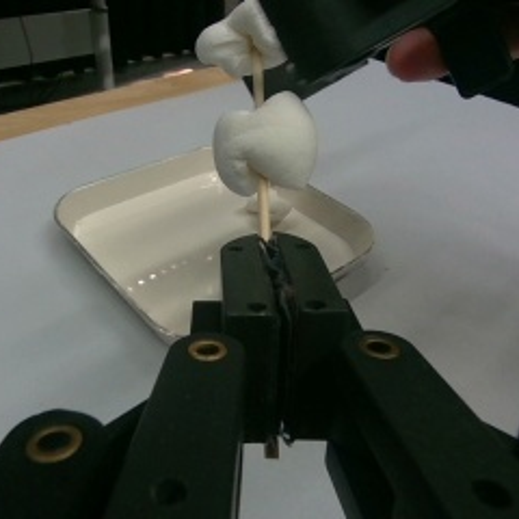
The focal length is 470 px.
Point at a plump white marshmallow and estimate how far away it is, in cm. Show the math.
Location: (267, 135)
Edge pixels: (215, 151), (314, 136)
Size in the image = √((314 - 215)² + (151 - 136)²) = 100 px
Real size ≈ 3.6 cm
Depth = focal length · real size / size in the image = 470 · 3.6 / 100 = 16.9 cm
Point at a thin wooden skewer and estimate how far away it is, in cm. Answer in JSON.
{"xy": [256, 57], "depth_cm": 16.2}
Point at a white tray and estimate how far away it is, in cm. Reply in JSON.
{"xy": [152, 221], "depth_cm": 30.2}
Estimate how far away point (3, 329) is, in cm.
23.1
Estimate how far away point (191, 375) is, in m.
0.066
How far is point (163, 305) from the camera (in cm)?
24.6
